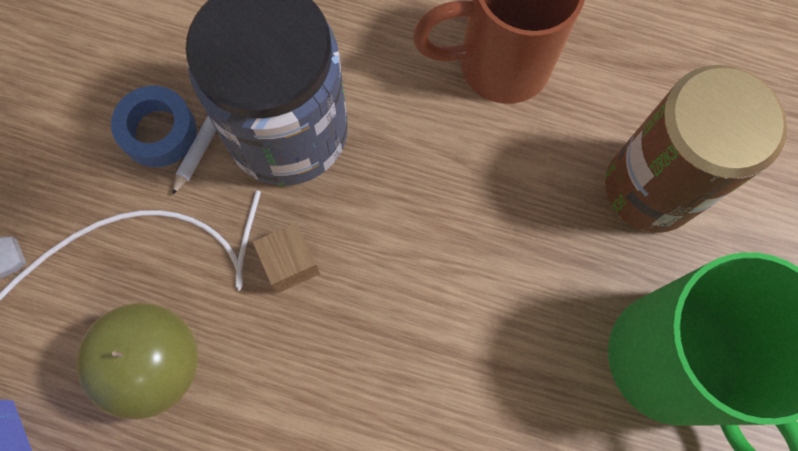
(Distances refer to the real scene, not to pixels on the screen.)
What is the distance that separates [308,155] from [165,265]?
0.411 ft

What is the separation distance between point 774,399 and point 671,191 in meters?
0.128

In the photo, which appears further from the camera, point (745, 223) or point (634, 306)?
point (745, 223)

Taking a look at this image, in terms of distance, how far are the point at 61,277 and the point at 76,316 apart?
29mm

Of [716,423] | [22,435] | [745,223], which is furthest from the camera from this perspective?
[745,223]

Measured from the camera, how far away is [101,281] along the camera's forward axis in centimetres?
49.0

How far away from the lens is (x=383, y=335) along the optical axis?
48.3 cm

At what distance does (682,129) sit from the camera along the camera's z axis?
393mm

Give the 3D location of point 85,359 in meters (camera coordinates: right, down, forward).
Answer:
(-0.178, 0.076, 0.420)

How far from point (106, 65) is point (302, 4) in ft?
0.656

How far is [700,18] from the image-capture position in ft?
1.803

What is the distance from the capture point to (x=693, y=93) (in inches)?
15.71

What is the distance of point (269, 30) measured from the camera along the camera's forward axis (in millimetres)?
403

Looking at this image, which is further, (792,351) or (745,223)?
(745,223)

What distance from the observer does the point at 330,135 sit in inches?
18.29

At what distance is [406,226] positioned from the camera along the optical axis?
50.3 cm

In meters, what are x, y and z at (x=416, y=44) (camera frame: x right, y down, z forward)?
(0.011, -0.119, 0.488)
